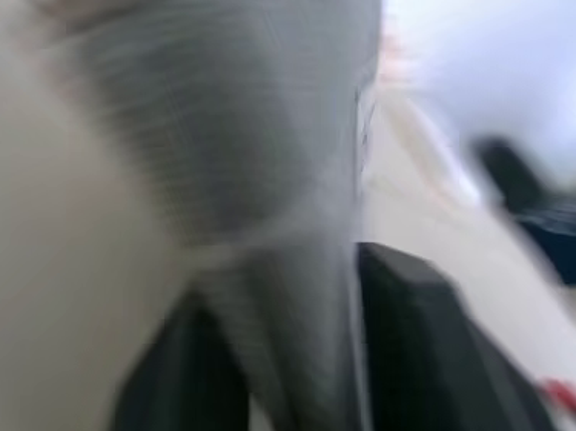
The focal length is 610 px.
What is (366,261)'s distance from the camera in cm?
7.4

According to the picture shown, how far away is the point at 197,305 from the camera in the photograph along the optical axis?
0.067m

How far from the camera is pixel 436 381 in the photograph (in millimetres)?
62

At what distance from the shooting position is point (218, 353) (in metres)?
0.064

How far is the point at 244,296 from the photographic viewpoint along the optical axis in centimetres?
6.5

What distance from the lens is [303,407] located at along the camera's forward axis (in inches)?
2.58

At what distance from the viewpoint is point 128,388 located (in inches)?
2.44

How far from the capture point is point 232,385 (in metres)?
0.063

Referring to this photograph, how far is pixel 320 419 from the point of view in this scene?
6.6 centimetres
